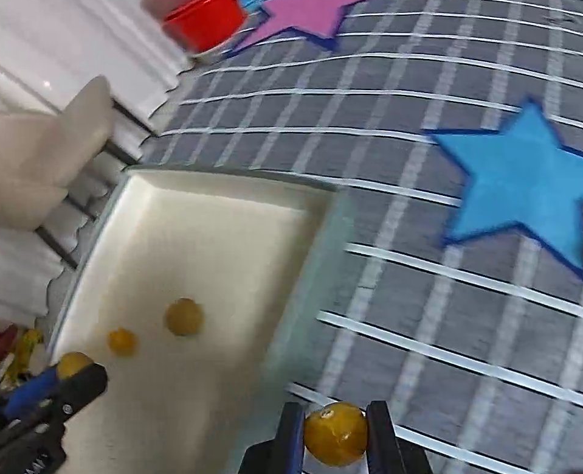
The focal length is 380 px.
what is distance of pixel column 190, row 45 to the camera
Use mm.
1489 millimeters
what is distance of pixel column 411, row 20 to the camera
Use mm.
296 millimeters
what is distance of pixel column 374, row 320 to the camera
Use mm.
187 millimeters
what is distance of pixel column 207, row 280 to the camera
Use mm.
246 millimeters
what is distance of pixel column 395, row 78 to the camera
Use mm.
264 millimeters
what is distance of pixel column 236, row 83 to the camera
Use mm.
352 millimeters
